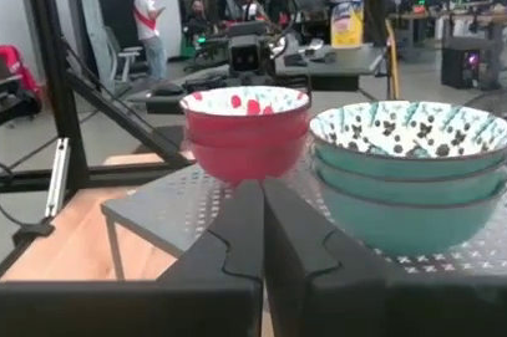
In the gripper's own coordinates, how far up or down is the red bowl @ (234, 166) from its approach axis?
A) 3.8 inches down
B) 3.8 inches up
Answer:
A
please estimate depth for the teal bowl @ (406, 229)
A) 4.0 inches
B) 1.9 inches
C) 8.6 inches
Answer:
C
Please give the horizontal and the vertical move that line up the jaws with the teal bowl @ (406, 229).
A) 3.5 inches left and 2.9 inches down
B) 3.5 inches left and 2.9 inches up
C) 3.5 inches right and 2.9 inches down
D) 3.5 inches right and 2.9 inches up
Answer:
C
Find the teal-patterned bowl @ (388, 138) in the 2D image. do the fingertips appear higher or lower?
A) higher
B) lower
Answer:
B
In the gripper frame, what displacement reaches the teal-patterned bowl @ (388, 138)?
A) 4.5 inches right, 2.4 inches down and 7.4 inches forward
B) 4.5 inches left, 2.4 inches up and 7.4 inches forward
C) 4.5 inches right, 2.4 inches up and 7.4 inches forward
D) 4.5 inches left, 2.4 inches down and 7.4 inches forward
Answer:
A
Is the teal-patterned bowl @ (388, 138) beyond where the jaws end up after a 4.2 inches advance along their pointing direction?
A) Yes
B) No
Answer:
A
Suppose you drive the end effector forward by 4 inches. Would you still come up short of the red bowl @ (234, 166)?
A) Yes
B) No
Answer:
A
